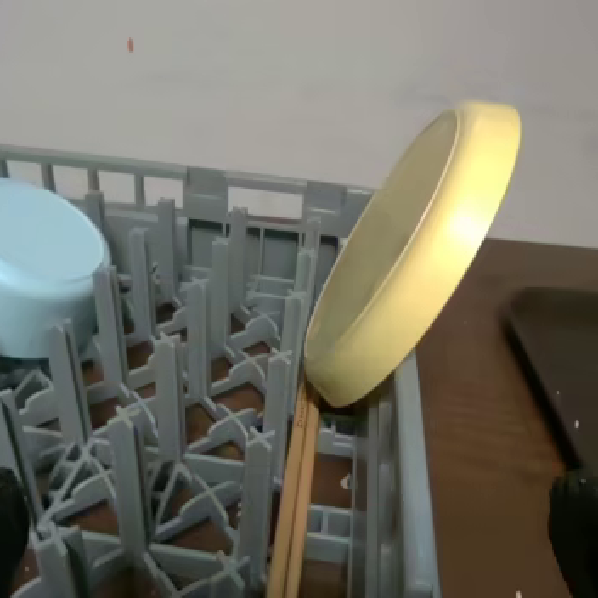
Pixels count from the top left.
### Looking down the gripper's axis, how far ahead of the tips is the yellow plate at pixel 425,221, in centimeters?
15.1 centimeters along the approach axis.

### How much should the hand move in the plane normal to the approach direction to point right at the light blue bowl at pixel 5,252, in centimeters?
You'd move 15.4 centimeters left and 3.5 centimeters down.

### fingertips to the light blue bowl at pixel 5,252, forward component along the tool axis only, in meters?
Roughly 0.216 meters.

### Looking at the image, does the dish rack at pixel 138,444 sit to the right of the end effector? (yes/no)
No

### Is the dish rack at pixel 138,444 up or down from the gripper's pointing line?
It's down.

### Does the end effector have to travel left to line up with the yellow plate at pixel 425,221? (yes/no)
No

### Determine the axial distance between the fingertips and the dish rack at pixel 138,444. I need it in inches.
It's 3.9 inches.

